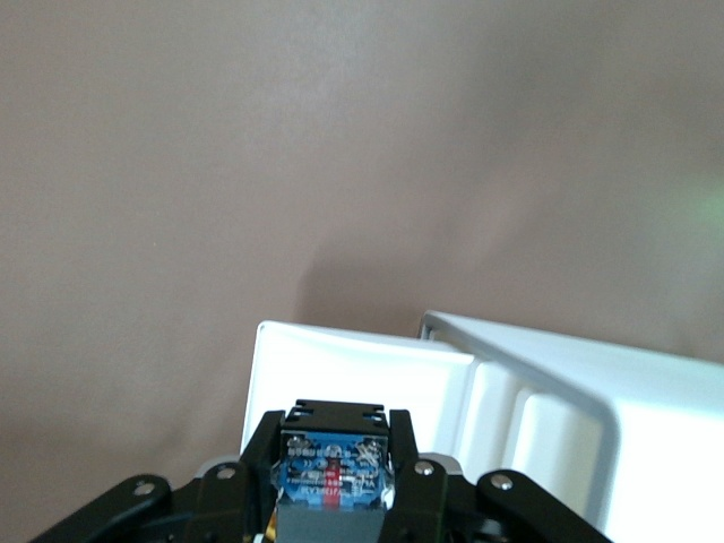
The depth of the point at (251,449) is 5.2 inches.
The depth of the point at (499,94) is 17.5 inches.
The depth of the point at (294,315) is 17.0 inches.
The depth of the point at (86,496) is 16.4 inches.
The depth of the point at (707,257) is 19.6 inches.
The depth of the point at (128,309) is 16.1 inches.
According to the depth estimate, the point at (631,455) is 8.5 inches from the camera.
